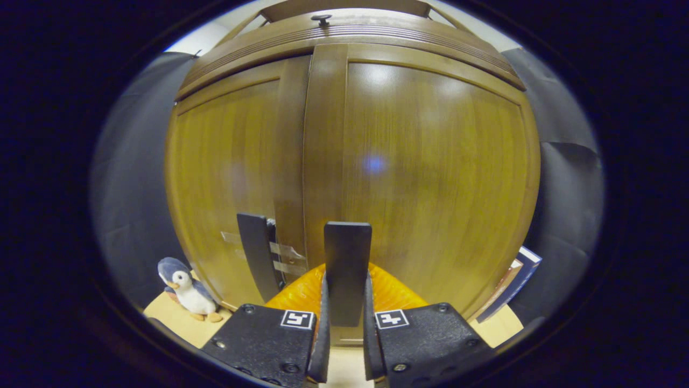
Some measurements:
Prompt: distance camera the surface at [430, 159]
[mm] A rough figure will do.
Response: 118 mm or so.

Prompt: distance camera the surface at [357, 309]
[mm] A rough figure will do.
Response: 115 mm or so.

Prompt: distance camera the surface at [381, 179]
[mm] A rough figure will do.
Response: 127 mm or so.

